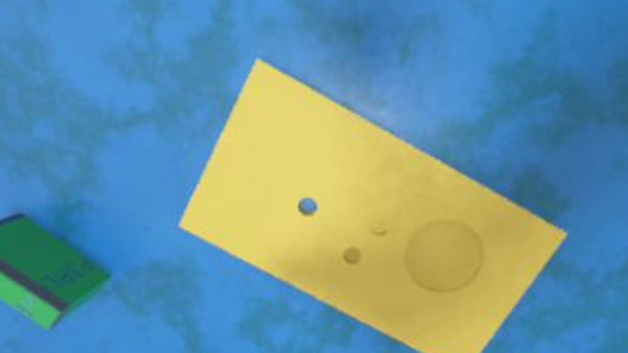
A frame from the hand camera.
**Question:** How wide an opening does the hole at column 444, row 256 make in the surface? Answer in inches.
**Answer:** 1.7 inches

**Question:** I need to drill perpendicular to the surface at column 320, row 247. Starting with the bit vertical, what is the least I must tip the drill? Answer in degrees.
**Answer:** 0 degrees

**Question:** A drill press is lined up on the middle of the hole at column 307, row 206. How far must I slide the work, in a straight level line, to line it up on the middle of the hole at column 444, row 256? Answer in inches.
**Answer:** 3.1 inches

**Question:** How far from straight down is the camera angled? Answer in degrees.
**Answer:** 13 degrees

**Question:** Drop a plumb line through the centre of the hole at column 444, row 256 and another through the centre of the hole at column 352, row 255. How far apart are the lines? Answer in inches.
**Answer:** 2.0 inches

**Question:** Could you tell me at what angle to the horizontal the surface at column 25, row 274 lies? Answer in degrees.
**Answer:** 90 degrees

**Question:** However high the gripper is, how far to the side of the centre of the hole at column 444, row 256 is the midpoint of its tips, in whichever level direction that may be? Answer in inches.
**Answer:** 1.5 inches

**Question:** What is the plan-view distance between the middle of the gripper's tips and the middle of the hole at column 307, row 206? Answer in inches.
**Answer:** 2.1 inches

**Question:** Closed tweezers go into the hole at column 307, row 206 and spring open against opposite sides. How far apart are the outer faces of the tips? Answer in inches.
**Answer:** 0.4 inches

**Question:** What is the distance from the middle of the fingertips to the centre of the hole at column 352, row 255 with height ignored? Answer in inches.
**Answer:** 0.7 inches

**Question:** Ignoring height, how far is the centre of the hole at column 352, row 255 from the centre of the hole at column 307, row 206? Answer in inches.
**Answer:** 1.5 inches

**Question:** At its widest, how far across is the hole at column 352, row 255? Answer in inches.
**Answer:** 0.4 inches

